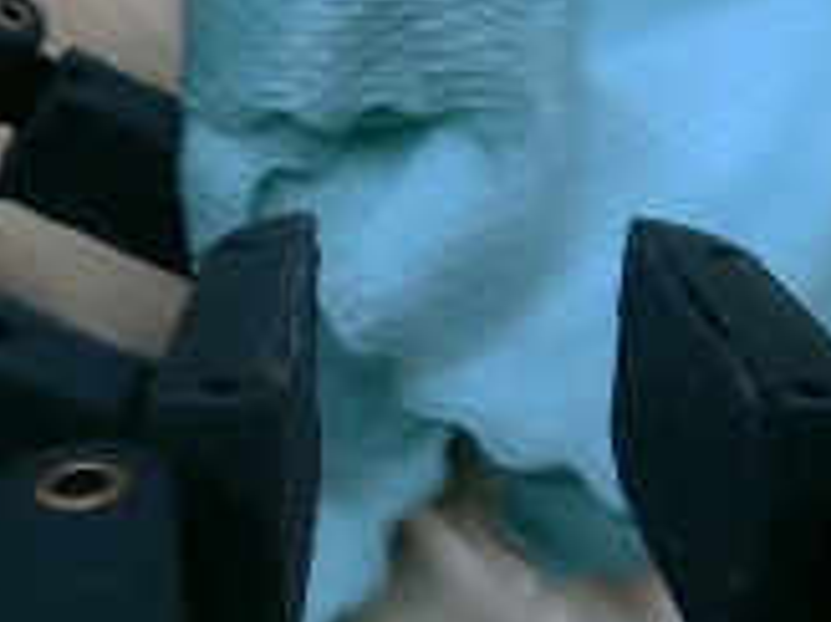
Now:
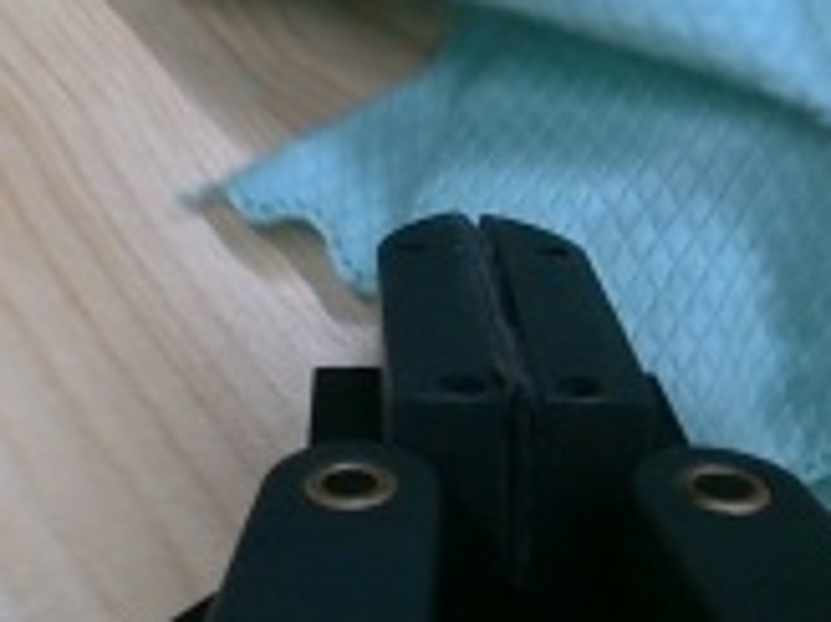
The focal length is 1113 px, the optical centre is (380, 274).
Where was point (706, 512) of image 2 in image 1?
on the gripper
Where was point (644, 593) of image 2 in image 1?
on the gripper
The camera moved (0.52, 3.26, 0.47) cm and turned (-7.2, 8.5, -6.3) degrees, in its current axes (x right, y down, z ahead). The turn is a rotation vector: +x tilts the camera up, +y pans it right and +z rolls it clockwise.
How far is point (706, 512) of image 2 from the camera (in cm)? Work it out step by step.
Match in image 1: it moves with the camera, so can't triangulate
Depth ≈ 7.0 cm
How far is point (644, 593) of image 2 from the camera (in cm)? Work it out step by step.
Match in image 1: it moves with the camera, so can't triangulate
Depth ≈ 7.1 cm
